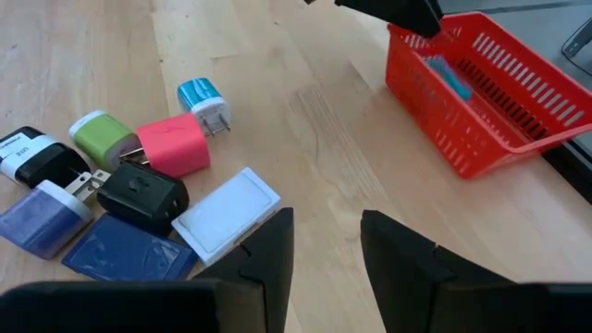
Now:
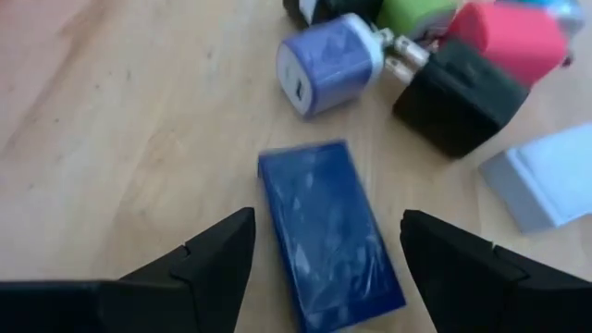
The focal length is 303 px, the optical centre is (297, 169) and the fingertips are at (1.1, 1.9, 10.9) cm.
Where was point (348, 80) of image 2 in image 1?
[54, 225]
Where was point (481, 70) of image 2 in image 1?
[141, 182]
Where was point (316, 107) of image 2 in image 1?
[47, 253]
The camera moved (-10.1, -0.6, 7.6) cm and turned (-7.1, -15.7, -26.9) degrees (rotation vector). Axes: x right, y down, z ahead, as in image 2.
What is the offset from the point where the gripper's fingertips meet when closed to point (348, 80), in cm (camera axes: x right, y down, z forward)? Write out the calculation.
Match in image 1: (54, 225)
Lens distortion: small
Without the rotation = (54, 225) rotated by (7.1, 15.7, 26.9) degrees = (174, 101)
Parallax in x = 174 - 348 = -174 px
Pixels from centre = 174 - 297 = -123 px
Depth = (focal length × move right - pixels from centre × move ahead) / parallax = (303 × (-10.1) - (-123) × 7.6) / (-174) = (-3060.3 - (-934.8)) / (-174) = -2125.5 / (-174) = 12.2 cm
Right of the camera = (x - centre x) × depth / focal length = (348 - 297) × 12.2 / 303 = 2.1 cm
Down from the camera = (y - centre y) × depth / focal length = (80 - 169) × 12.2 / 303 = -3.6 cm
Offset = (right, down, depth) - fingertips = (2.1, -3.6, 12.2) - (1.1, 1.9, 10.9) = (1.0, -5.5, 1.3) cm
Between the fingers? no
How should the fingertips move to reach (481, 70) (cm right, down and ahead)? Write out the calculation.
Match in image 1: (141, 182)
Lens distortion: small
Without the rotation = (141, 182) rotated by (7.1, 15.7, 26.9) degrees = (249, 98)
Parallax in x = 249 - 481 = -232 px
Pixels from centre = 249 - 297 = -48 px
Depth = (focal length × move right - pixels from centre × move ahead) / parallax = (303 × (-10.1) - (-48) × 7.6) / (-232) = (-3060.3 - (-364.8)) / (-232) = -2695.5 / (-232) = 11.6 cm
Right of the camera = (x - centre x) × depth / focal length = (481 - 297) × 11.6 / 303 = 7.0 cm
Down from the camera = (y - centre y) × depth / focal length = (70 - 169) × 11.6 / 303 = -3.8 cm
Offset = (right, down, depth) - fingertips = (7.0, -3.8, 11.6) - (1.1, 1.9, 10.9) = (5.9, -5.7, 0.7) cm
Between the fingers? no
